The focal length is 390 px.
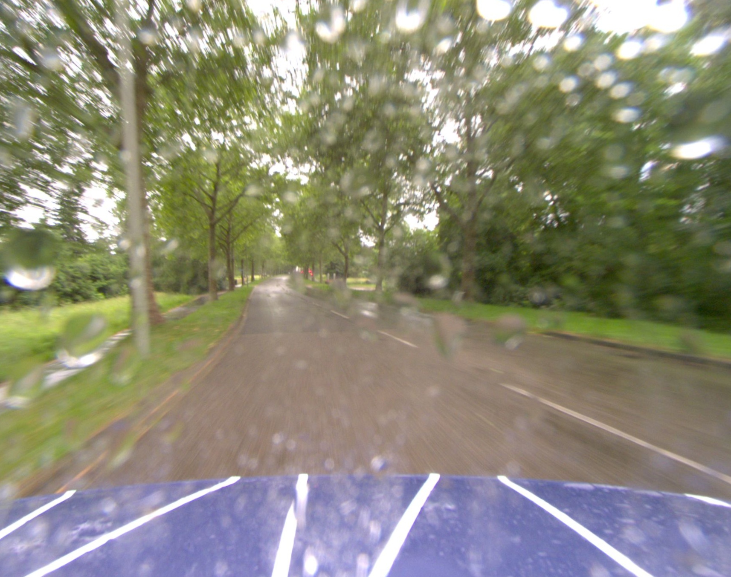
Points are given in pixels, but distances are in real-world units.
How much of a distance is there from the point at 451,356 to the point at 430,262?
33.5 meters

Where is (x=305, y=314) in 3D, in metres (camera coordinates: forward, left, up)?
(16.66, 2.74, -1.10)

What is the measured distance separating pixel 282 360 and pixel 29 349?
13.1m

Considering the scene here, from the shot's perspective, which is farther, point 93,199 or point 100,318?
point 100,318

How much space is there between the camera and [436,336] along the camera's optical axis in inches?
404

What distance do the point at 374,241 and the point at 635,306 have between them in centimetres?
2408

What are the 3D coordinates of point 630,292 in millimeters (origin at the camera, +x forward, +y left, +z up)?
(17917, -10587, -127)

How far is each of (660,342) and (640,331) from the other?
114 cm

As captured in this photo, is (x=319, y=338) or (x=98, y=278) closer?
(x=319, y=338)

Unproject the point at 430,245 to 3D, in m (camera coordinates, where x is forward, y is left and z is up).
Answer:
(41.03, -6.22, 4.42)

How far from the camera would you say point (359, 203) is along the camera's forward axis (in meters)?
34.5

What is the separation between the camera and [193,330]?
947cm

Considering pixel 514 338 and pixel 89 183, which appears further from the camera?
pixel 514 338

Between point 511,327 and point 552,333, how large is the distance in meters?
1.46

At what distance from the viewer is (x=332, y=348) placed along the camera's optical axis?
8642mm

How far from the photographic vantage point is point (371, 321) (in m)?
13.6

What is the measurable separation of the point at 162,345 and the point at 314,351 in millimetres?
3150

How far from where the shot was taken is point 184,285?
57.3 meters

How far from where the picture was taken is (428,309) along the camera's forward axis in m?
16.9

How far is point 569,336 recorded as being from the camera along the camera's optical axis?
9848 millimetres

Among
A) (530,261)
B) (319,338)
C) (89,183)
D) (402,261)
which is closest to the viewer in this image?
(89,183)

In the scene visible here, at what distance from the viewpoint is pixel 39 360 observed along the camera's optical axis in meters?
13.0

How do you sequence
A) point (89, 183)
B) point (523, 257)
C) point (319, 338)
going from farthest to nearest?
point (523, 257) → point (319, 338) → point (89, 183)
